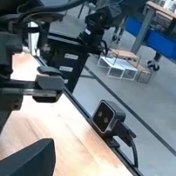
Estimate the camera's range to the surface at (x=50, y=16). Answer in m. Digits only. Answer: 0.319
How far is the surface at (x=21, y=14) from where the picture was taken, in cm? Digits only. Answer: 32.3
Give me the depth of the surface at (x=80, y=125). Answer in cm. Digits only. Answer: 47.6
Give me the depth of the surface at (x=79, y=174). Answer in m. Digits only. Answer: 0.363
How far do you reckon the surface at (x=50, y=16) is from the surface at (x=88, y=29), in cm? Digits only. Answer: 59.7
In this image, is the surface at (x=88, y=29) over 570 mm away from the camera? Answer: Yes
